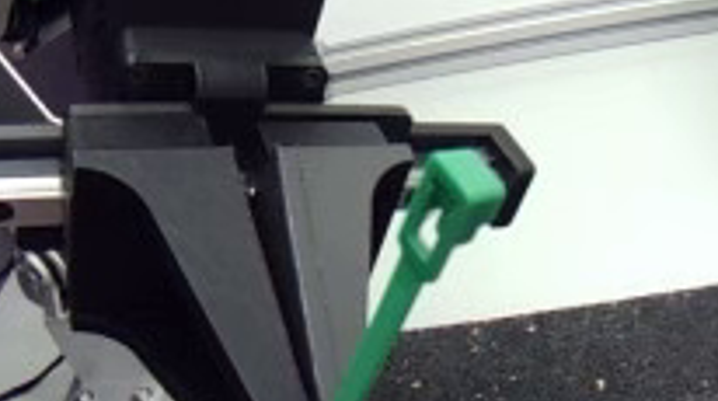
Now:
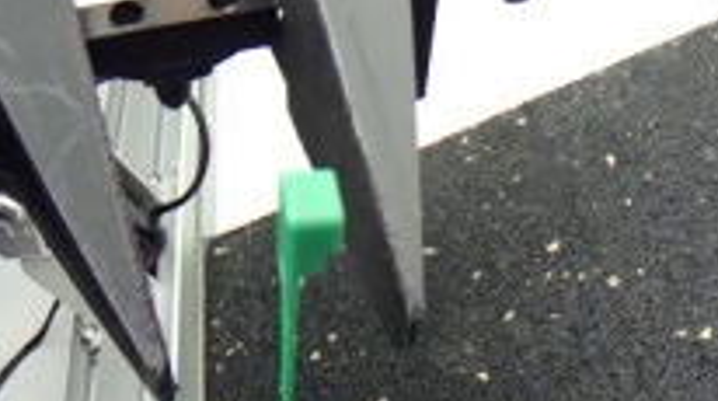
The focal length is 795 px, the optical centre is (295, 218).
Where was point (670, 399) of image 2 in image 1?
out of view
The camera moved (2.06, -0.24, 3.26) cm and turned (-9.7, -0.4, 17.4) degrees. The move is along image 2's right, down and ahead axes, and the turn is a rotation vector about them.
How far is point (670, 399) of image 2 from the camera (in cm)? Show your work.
Match in image 1: out of view, so can't triangulate
Depth ≈ 28.1 cm
